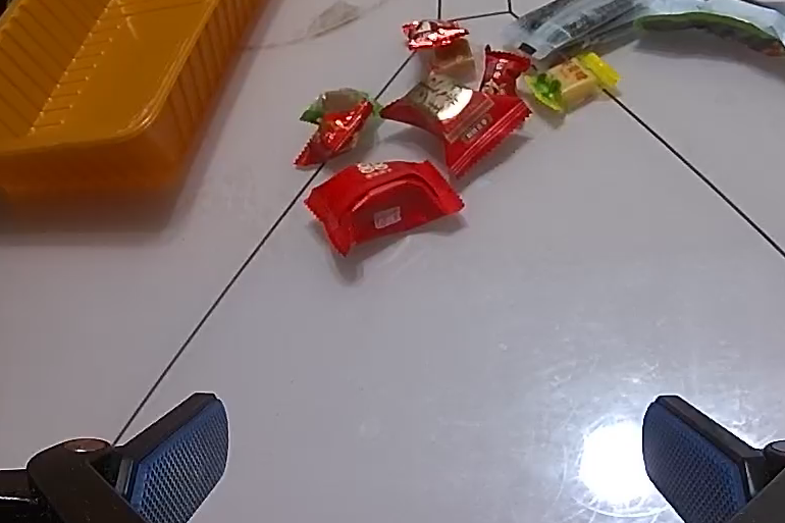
Operator: If the empty orange tray @ x=112, y=49 slid sideways at a constant speed, which way, left or right, would get it out of the photo later?
Robot: right
Operator: Suppose the picture is mirrored left-to-right. Is the red packet @ x=384, y=202 then to the right or left of the silver-green pouch?
Robot: right
Operator: If the image is covered over from the top downward, is the red packet @ x=384, y=202 hidden before the silver-green pouch?
Robot: no
Operator: Suppose the photo fades out column by column, beginning on the left. Is the empty orange tray @ x=112, y=49 gone before the middle of the picture?
Robot: yes
Operator: From the viewpoint of someone facing the lens, which side is the silver-green pouch on when compared to the red packet @ x=384, y=202, left or right?
Robot: left
Operator: Which of the red packet @ x=384, y=202 or the empty orange tray @ x=112, y=49 would need the larger backdrop to be photographed in full?
Robot: the empty orange tray
